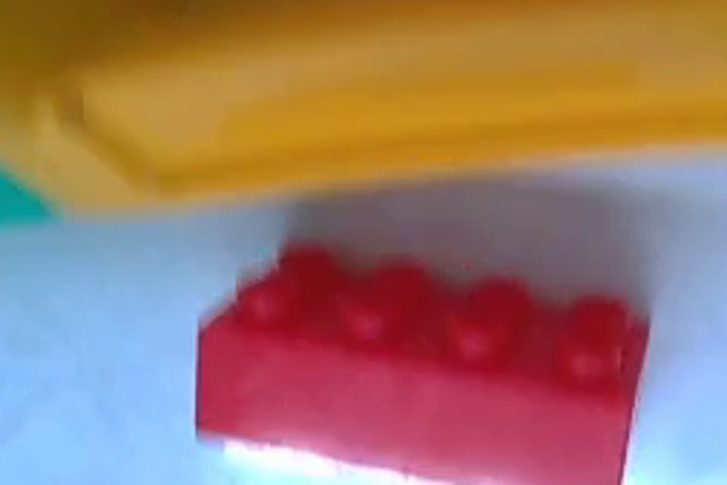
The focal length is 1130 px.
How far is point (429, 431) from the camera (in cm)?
16.0
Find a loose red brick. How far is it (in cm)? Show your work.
Position in the image: (423, 374)
Endpoints: (198, 332), (634, 411)
Apparent size = √((634 - 198)² + (411 - 332)²) = 443 px
Actual size ≈ 6.3 cm
Distance = focal length × actual size / apparent size = 1130 × 6.3 / 443 = 16.1 cm
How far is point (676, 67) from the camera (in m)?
0.13
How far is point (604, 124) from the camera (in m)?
0.14
